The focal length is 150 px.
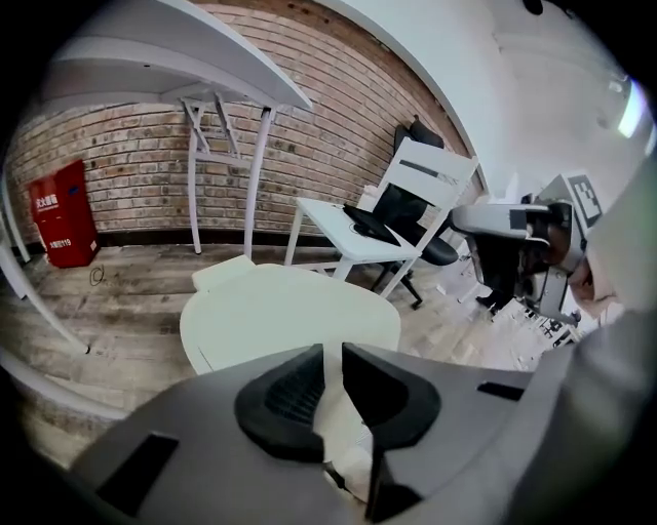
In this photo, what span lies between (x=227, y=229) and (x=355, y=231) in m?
0.754

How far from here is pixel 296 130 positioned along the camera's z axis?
24.42 inches

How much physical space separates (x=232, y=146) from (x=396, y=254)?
24.88 inches

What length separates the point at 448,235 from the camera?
7.113ft

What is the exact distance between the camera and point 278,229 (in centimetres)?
95.4

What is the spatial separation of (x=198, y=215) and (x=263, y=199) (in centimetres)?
37.3

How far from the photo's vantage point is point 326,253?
113.8 cm

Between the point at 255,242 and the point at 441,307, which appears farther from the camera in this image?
the point at 441,307

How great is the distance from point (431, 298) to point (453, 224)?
1.313 metres

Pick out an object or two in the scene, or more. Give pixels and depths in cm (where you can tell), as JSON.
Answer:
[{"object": "cream lid", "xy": [287, 313]}, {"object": "red box", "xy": [62, 209]}, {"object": "brick wall", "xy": [134, 174]}, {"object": "chair", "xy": [417, 191], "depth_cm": 55.7}]

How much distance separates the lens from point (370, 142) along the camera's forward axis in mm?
799

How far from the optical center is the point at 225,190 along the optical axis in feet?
2.170

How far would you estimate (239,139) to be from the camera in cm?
54.1

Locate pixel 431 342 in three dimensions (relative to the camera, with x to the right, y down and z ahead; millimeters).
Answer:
(611, 472, 785)

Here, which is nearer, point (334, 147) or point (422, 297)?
point (334, 147)

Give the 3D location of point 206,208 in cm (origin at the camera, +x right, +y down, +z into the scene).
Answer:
(-66.1, -30.4, 67.0)

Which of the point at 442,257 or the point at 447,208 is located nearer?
the point at 447,208

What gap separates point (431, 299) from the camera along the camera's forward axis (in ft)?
3.792
